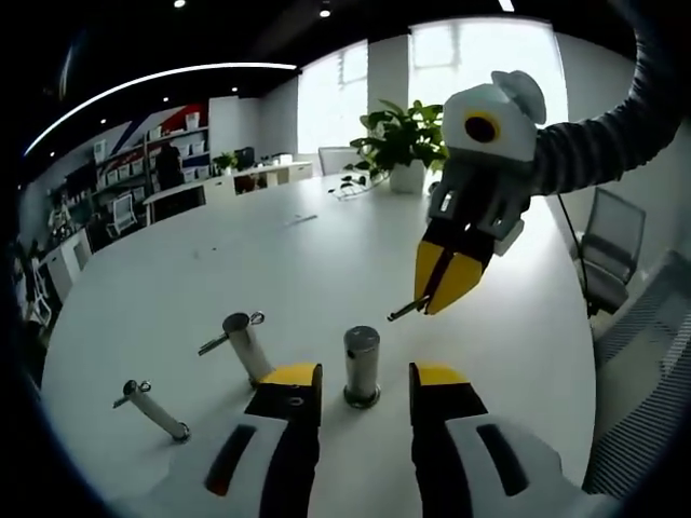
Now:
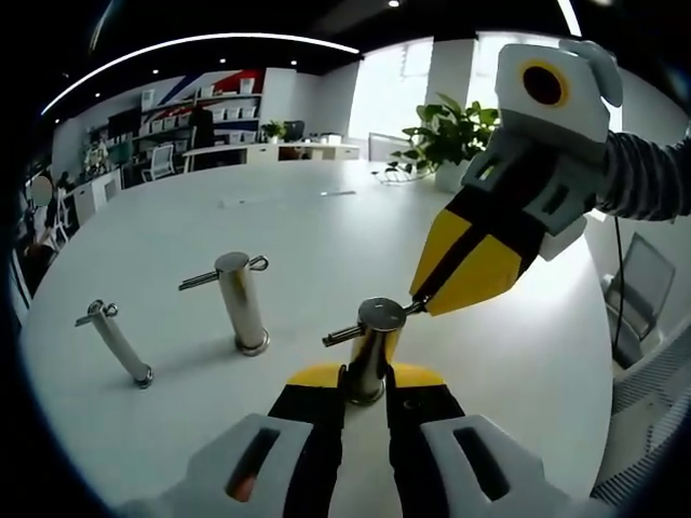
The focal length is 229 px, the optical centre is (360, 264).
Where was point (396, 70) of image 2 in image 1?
[335, 79]
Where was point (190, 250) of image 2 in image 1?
[182, 307]
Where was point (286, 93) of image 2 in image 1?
[232, 121]
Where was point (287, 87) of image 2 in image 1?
[232, 115]
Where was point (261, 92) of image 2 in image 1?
[207, 124]
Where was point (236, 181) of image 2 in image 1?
[203, 226]
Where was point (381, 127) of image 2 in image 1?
[330, 140]
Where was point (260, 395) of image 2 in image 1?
hidden
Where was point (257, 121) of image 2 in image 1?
[208, 155]
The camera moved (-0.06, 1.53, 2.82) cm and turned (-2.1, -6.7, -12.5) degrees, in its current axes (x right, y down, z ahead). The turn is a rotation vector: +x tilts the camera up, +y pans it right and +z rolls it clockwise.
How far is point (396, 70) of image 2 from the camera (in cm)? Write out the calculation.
Match in image 1: (335, 79)
Lens distortion: too large to triangulate
Depth by eye ≈ 266.4 cm
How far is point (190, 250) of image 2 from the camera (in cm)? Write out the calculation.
Match in image 1: (182, 307)
Lens distortion: too large to triangulate
Depth by eye ≈ 21.9 cm
